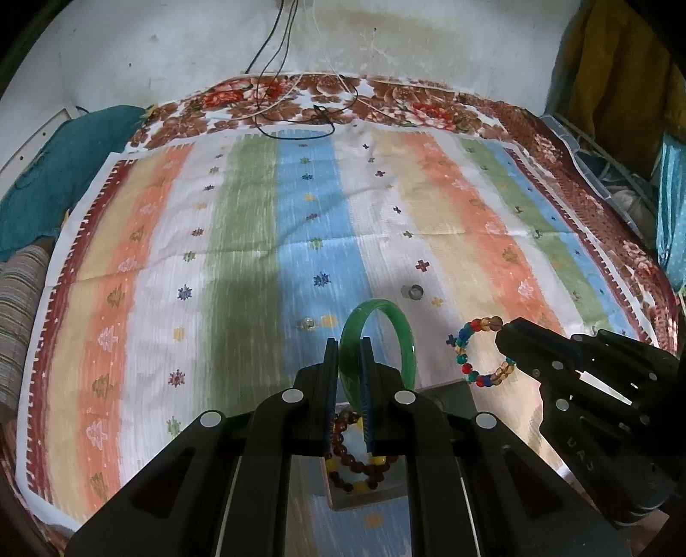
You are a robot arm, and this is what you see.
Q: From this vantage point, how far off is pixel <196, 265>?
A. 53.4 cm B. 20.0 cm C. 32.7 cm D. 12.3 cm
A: C.
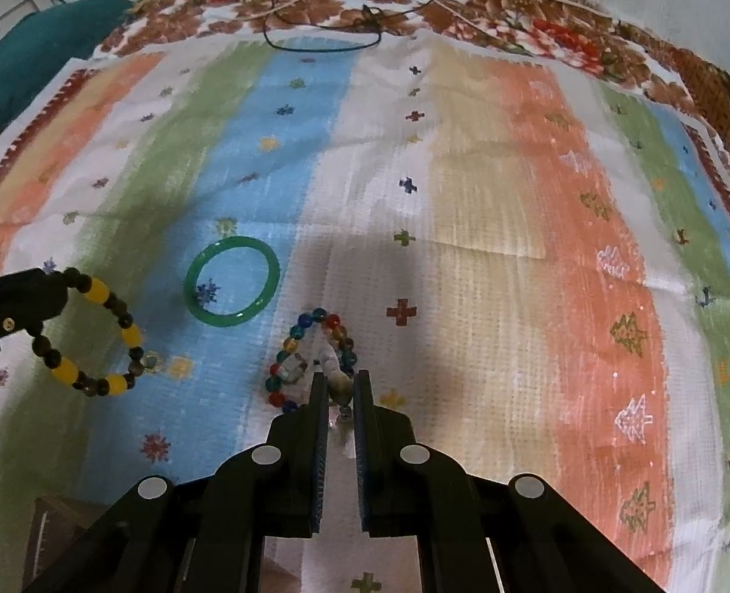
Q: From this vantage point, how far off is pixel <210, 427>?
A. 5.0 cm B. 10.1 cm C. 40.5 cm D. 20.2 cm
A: D.
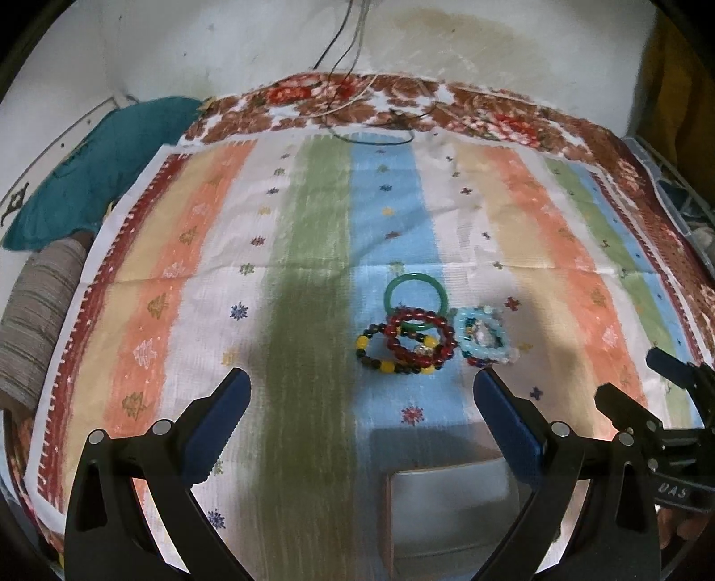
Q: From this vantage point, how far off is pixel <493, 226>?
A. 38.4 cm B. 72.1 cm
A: A.
